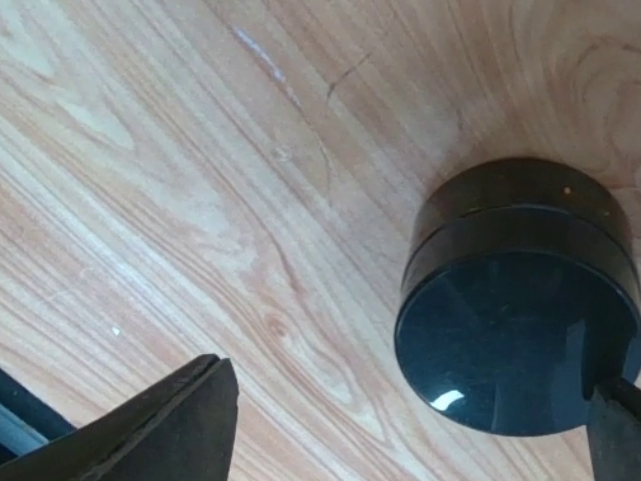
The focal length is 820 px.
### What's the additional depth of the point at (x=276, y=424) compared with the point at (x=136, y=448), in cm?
11.2 cm

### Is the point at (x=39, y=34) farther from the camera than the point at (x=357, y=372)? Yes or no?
no

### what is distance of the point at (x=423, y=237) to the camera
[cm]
15.3 cm

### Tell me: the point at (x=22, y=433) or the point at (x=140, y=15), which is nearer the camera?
the point at (x=140, y=15)

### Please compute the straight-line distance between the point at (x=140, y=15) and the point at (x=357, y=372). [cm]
9.3 cm

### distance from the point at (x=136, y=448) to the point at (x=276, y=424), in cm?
11.5 cm

